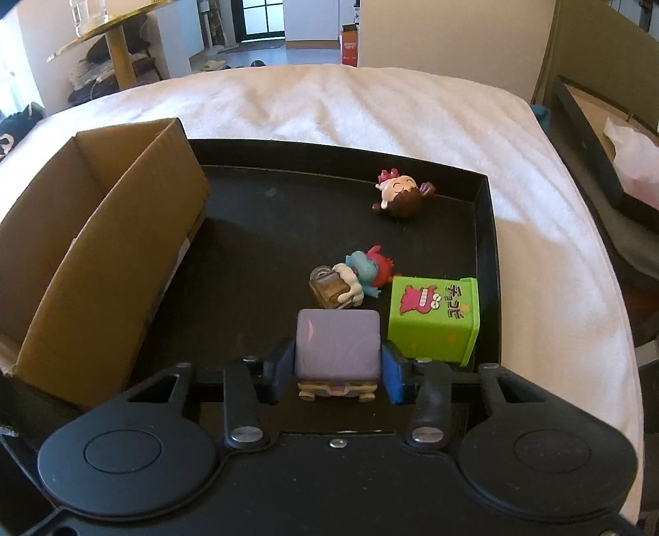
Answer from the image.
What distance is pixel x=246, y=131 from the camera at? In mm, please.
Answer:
Estimated at 373 millimetres.
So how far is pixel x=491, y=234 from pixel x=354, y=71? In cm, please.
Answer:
Straight line: 48.2 centimetres.
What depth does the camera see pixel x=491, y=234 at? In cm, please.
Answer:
Its depth is about 21.1 centimetres.
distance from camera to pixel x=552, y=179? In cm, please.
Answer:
Roughly 30.5 centimetres.
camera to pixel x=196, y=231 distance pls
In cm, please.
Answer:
That's 23.4 centimetres.
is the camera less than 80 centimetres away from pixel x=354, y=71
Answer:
Yes
